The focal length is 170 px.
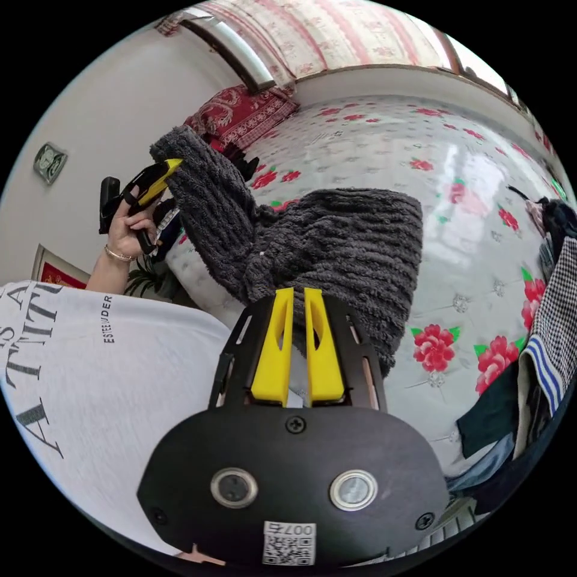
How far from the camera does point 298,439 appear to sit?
0.04m

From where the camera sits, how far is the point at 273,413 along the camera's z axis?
4.8 centimetres

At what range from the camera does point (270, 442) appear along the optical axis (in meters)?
0.04

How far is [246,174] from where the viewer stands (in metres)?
0.75

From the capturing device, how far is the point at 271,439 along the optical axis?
1.59 inches
